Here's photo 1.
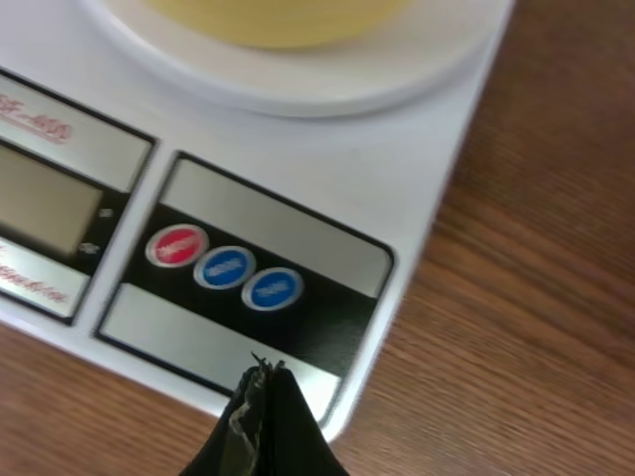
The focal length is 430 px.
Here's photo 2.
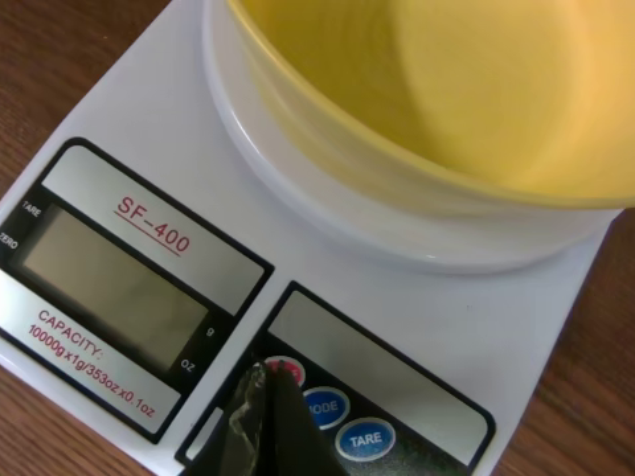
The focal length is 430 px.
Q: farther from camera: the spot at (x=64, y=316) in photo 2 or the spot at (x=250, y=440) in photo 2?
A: the spot at (x=64, y=316) in photo 2
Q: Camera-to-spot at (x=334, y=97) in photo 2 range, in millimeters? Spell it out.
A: one hundred twelve millimetres
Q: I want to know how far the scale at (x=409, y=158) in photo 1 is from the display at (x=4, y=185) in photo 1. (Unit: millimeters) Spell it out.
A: one hundred thirteen millimetres
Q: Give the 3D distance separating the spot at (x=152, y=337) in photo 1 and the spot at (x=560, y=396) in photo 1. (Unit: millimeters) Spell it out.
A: one hundred thirty-three millimetres
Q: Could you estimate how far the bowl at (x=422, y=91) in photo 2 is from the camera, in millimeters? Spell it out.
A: one hundred eighteen millimetres
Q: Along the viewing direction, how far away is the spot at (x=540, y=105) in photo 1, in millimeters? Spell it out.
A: one hundred sixty-six millimetres
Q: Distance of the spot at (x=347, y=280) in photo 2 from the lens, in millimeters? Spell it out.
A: one hundred twenty millimetres
